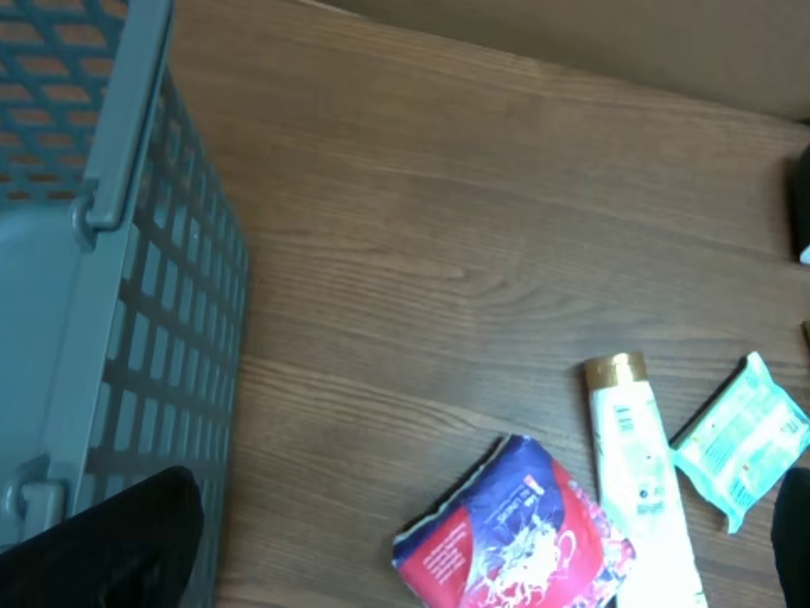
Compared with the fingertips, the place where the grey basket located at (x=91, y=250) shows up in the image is higher.
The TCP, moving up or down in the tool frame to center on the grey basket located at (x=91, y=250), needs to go 2 mm up.
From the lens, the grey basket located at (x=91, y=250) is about 201 mm away.
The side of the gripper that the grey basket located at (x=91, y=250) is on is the left.
